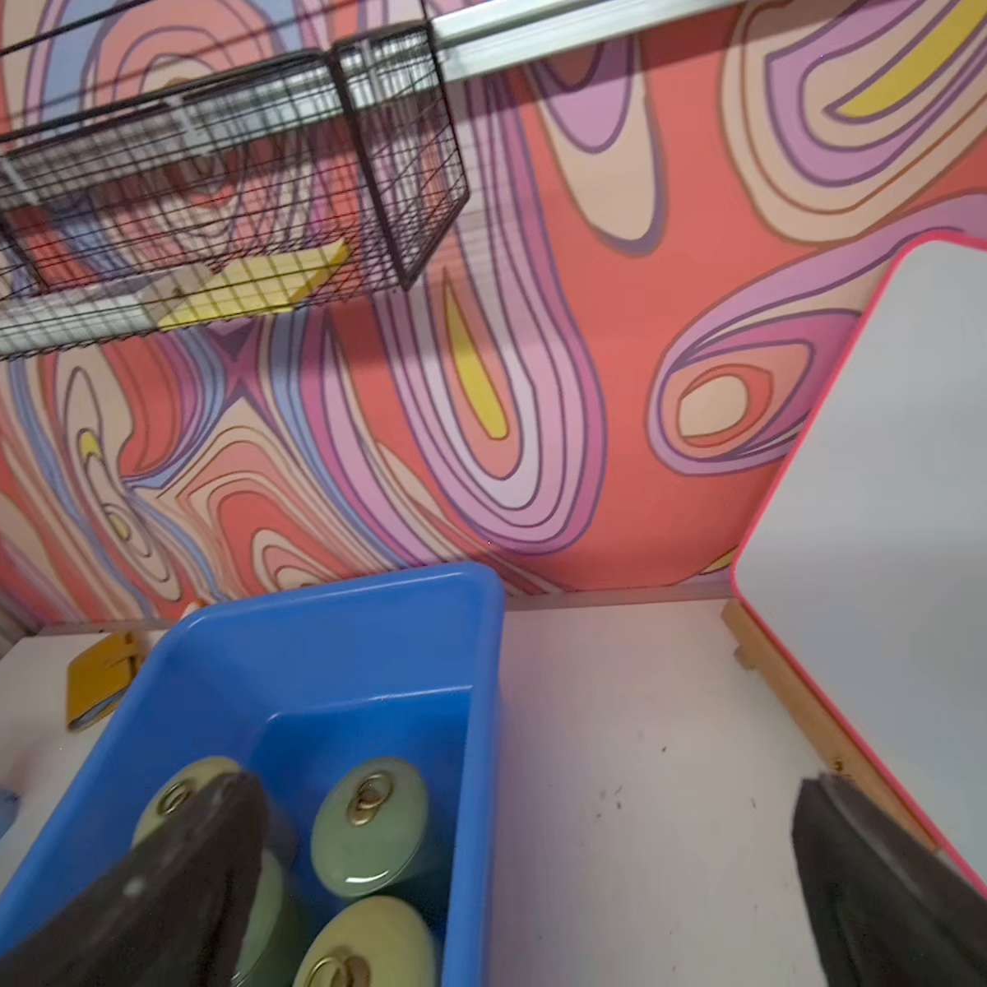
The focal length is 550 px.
(1) Along the camera's depth axis, is the blue basket at pixel column 299, row 683 farther or closer than the green canister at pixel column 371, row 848?
Solution: farther
(2) Toward which side of the frame must the wooden stand at pixel column 760, row 655 be moved to get to the blue basket at pixel column 299, row 683? Say left or right.
Solution: left
(3) Considering only the image's vertical axis, to reach the green canister, which way does the blue basket at pixel column 299, row 683 need to move?
Solution: down
